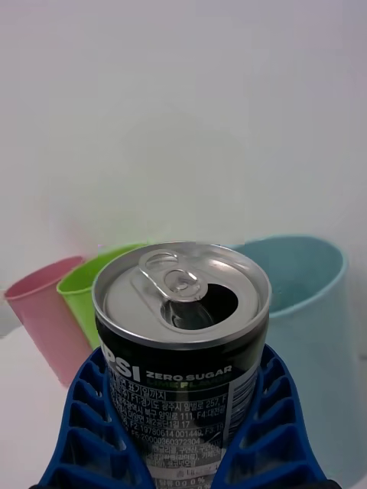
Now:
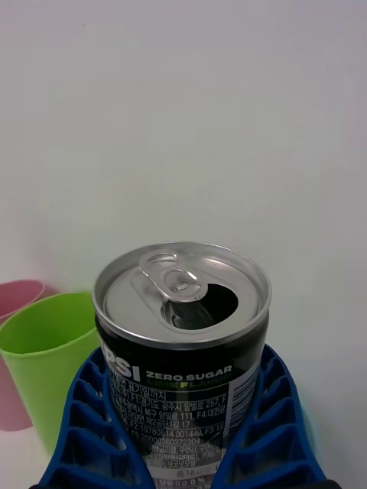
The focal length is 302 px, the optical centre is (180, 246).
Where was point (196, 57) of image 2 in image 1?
out of view
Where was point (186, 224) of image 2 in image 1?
[195, 145]
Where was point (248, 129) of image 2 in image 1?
[229, 43]
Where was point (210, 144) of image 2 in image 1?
[201, 68]
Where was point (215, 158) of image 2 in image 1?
[208, 78]
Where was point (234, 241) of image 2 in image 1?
[237, 143]
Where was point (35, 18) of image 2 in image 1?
[31, 12]
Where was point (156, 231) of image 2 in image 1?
[171, 162]
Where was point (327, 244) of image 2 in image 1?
[311, 116]
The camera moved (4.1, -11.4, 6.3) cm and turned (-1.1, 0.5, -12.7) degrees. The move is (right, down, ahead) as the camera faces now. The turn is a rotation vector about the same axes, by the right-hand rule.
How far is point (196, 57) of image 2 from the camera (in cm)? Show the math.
In image 1: out of view, so can't triangulate
Depth: about 28.2 cm
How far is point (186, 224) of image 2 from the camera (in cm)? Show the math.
In image 1: (195, 145)
Lens distortion: small
Without the rotation = (195, 145) rotated by (1.1, -0.5, 12.7) degrees = (215, 144)
Disparity in y = 144 - 224 = -80 px
Pixels from centre = 144 - 246 = -102 px
Depth = (focal length * move down - pixels from centre * move ahead) / disparity = (302 * (-11.4) - (-102) * 6.3) / (-80) = (-3442.8 - (-642.6)) / (-80) = -2800.2 / (-80) = 35.0 cm
